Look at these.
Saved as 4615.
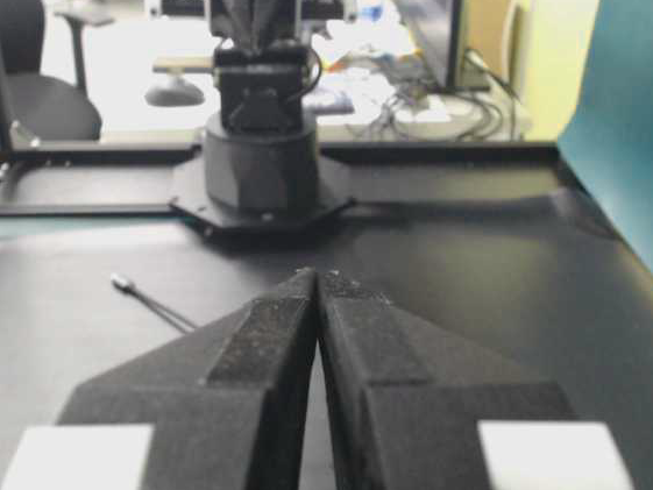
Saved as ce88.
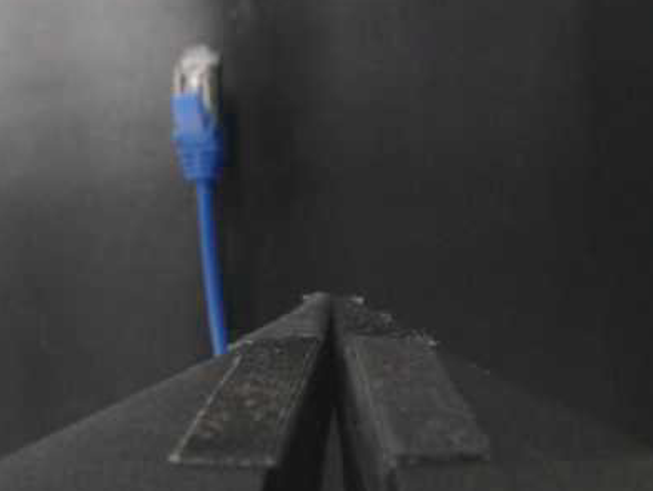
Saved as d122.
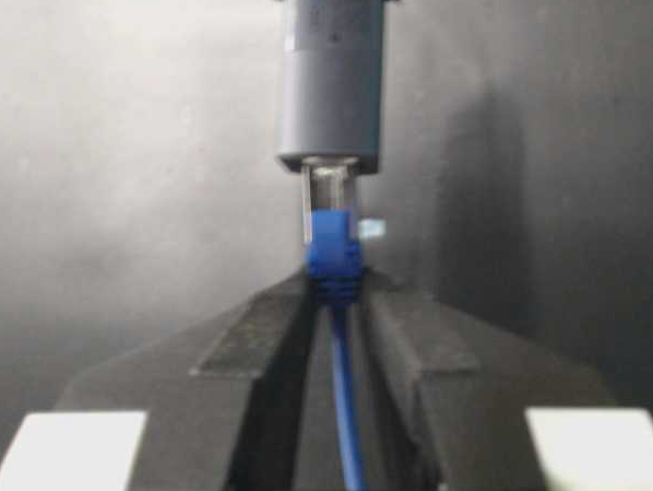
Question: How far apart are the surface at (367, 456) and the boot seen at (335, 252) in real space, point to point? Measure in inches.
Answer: 3.6 inches

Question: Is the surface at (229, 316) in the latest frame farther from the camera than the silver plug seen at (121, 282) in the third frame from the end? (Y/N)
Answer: N

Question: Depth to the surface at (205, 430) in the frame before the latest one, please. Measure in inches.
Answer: 3.9 inches

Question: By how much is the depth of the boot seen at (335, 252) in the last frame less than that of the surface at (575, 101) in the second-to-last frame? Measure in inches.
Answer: 6.7 inches

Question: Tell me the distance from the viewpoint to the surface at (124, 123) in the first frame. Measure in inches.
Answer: 51.7 inches

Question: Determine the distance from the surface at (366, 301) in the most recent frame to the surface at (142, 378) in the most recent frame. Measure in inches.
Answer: 2.4 inches

